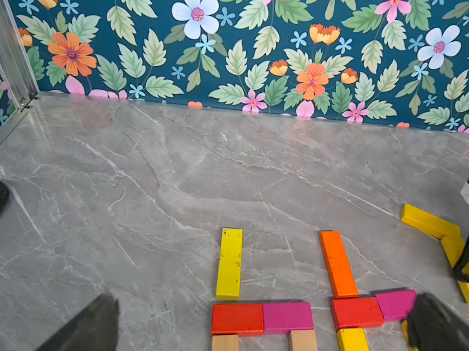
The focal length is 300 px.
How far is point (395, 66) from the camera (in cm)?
63.7
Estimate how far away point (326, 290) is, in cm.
40.7
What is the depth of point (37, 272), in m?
0.366
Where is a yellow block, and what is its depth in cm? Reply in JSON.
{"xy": [232, 236], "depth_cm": 42.7}
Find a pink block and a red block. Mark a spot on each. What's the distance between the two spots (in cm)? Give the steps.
Pink block: pixel (286, 316), depth ≈ 36.3 cm
Red block: pixel (238, 320), depth ≈ 35.0 cm
Difference in the image plane ≈ 5.6 cm
Depth difference = 36.3 − 35.0 = 1.3 cm
Straight-line distance = √(difference in the image plane² + depth difference²) = √(5.6² + 1.3²) = 5.7 cm
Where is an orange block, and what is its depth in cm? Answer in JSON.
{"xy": [343, 284], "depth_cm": 40.2}
